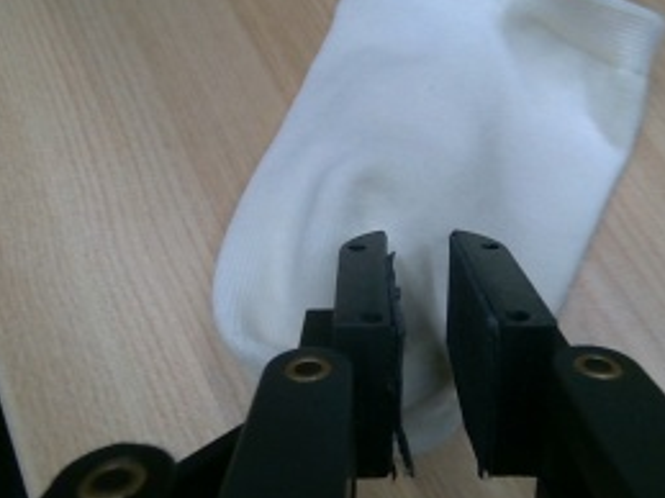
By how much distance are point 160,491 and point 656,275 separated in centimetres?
11.3

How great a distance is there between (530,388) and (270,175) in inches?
2.93

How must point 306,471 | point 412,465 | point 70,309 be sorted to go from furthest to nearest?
point 70,309, point 412,465, point 306,471

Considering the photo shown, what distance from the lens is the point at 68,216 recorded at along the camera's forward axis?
0.13 metres

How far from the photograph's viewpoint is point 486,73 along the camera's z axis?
125 mm

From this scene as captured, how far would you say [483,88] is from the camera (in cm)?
12.1

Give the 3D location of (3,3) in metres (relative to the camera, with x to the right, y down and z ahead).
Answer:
(-0.090, -0.067, 0.157)

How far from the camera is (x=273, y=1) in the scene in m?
0.15

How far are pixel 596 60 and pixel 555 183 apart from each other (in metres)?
0.04

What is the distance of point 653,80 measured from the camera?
14.0cm

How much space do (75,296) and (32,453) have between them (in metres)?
0.03

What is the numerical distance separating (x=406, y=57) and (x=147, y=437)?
0.10 meters

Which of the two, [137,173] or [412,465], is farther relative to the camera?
[137,173]

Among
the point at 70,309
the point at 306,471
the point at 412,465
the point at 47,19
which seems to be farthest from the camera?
the point at 47,19

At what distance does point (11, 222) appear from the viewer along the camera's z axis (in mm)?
133

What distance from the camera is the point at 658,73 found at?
0.462ft

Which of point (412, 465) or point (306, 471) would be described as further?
point (412, 465)

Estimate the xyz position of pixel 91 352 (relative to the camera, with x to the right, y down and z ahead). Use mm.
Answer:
(-50, 22, 121)

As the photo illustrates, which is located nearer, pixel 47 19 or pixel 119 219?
pixel 119 219

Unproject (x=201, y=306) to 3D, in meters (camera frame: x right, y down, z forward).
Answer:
(-0.028, 0.012, 0.124)

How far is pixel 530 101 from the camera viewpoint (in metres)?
0.13

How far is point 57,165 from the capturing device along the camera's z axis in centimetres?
13.8

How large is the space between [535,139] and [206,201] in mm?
78
